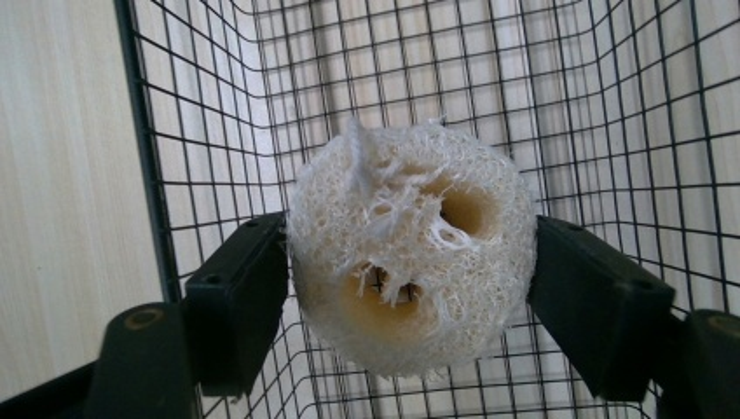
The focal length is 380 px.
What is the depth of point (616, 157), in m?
0.157
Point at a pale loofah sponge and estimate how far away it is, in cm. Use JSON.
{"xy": [412, 222], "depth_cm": 7.3}
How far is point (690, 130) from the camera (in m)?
0.152
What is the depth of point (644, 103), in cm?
15.4
